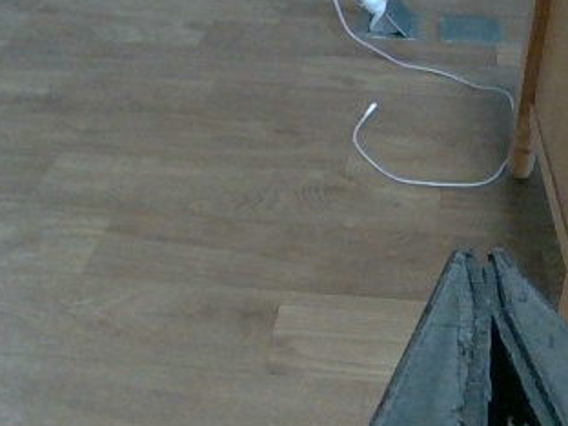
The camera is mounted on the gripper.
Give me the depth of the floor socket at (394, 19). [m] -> 1.356 metres from the camera.
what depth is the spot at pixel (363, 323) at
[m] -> About 0.812 metres.
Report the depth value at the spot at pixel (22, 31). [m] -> The camera is 1.411 metres from the spot at pixel (22, 31).
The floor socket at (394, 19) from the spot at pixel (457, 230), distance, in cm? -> approx 59.2 centimetres
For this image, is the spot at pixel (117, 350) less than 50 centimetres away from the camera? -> no
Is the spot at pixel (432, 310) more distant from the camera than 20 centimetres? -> no
